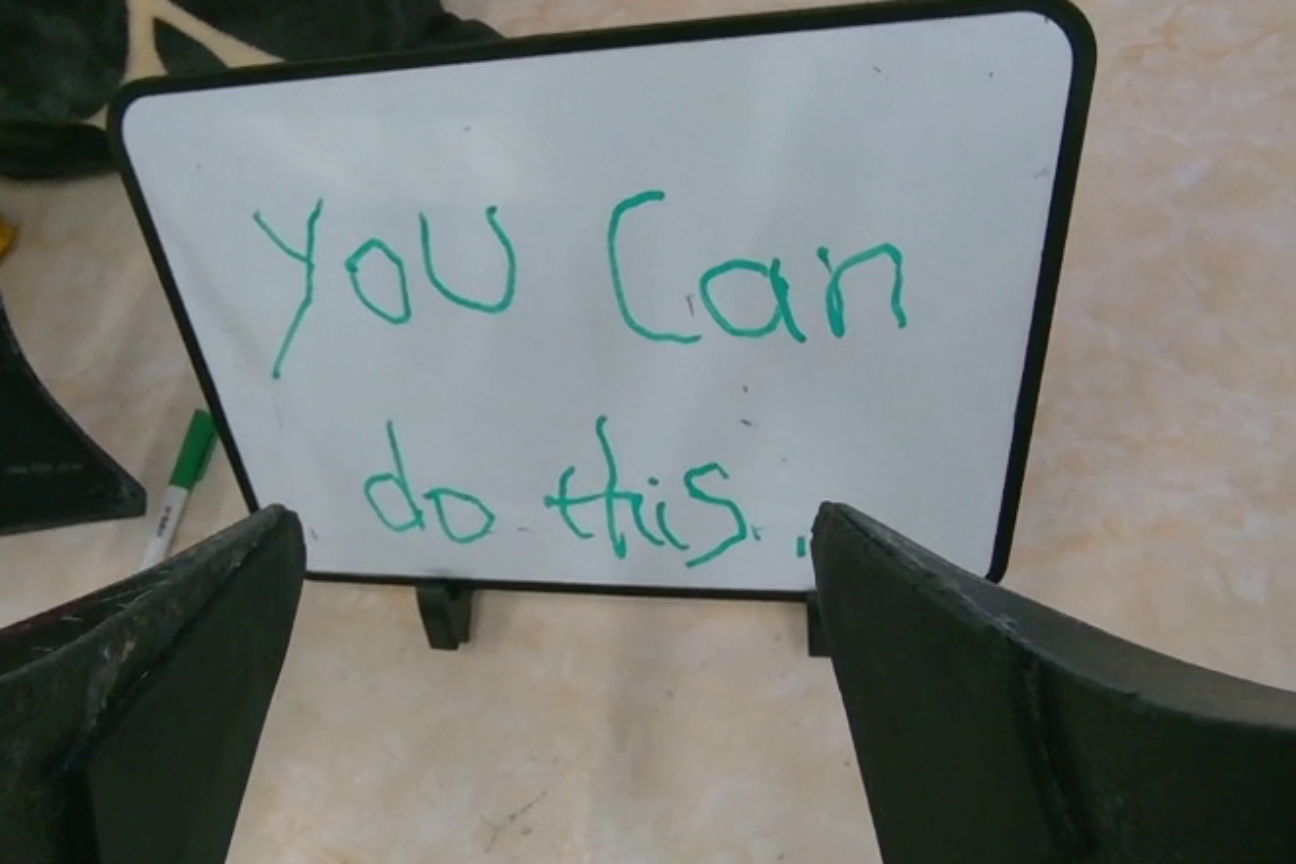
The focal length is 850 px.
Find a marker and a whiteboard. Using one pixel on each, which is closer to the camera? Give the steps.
Marker: pixel (192, 448), depth ≈ 42.8 cm
Whiteboard: pixel (612, 282), depth ≈ 27.5 cm
Depths: 27.5 < 42.8
Closer: whiteboard
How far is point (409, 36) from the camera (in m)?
0.489
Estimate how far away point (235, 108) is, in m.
0.267
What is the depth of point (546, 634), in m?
0.367
